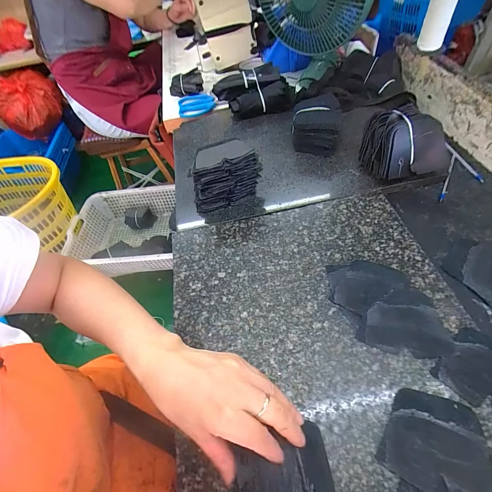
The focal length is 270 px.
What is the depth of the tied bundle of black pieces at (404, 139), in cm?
44.7
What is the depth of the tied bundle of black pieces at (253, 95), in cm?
61.6
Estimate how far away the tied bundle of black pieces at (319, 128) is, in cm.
51.7
